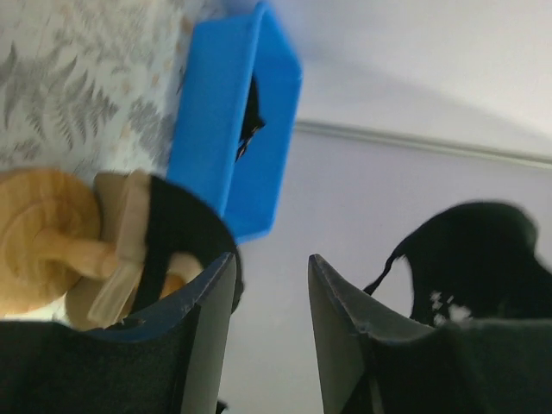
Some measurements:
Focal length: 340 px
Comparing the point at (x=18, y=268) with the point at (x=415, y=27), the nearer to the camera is the point at (x=18, y=268).
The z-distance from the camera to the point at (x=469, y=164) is 91.7 centimetres.
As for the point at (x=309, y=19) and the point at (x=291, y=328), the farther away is the point at (x=291, y=328).
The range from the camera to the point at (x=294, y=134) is 105.1 centimetres.
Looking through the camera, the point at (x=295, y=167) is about 103.1 centimetres away.
